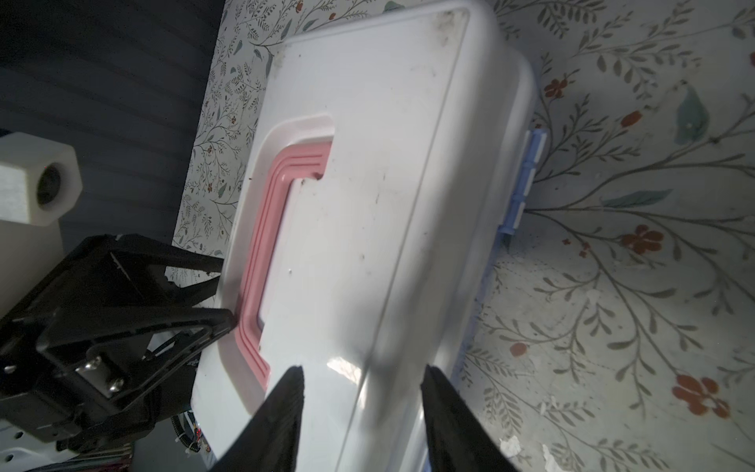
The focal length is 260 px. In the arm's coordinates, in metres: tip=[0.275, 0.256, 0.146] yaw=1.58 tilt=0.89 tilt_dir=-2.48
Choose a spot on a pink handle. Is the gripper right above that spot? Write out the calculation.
Pink handle: pixel (300, 161)
Going straight down, the gripper lands at: (361, 381)
Gap right in the image ≈ -0.048 m
Gap up in the image ≈ 0.094 m
Image right, in the arm's axes = (cos(yaw), sin(yaw)) = (cos(1.58), sin(1.58)) = (-0.009, 1.000)
Image up, in the arm's axes = (-sin(yaw), cos(yaw)) = (-1.000, -0.009)
Move = gap right * image right + gap up * image up = -0.048 * (-0.009, 1.000) + 0.094 * (-1.000, -0.009) = (-0.094, -0.049) m
Target = tip + move = (0.275, 0.256) + (-0.094, -0.049) = (0.181, 0.207) m
Distance to move = sqrt((-0.094)^2 + (-0.049)^2) = 0.106 m
Lined up (within 0.02 m)? 0.106 >= 0.02, so no
